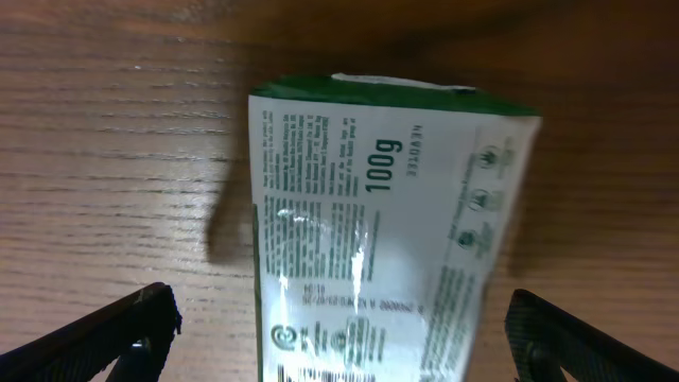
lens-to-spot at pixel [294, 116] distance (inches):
2.5
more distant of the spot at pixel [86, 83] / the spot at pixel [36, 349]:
spot at pixel [86, 83]
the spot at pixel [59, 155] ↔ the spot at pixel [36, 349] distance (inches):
2.4
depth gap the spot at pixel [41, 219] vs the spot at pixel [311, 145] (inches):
1.7
